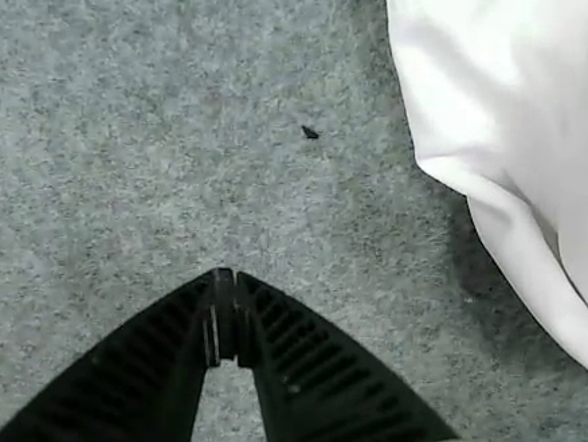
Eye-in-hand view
Between point (434, 116) and point (536, 364), which is nearer the lens?
A: point (536, 364)
B: point (434, 116)
B

Between point (497, 143) and point (514, 301), which is nearer the lens?
A: point (497, 143)
B: point (514, 301)
A

Between point (222, 305) and point (364, 203), which is nearer the lens?
A: point (222, 305)
B: point (364, 203)
A

How far is point (222, 305) away from point (434, 116)?
A: 10 centimeters
B: 4 centimeters
C: 15 centimeters
D: 6 centimeters
A

How far from the camera would you say point (133, 11) is?
A: 12 centimeters
B: 18 centimeters
B

Estimate how far point (514, 301) lies from point (364, 203) in the physical scene.
A: 7 centimeters
B: 5 centimeters
A

How far is it from point (497, 143) over to point (133, 11)?
A: 22 centimeters
B: 12 centimeters
B

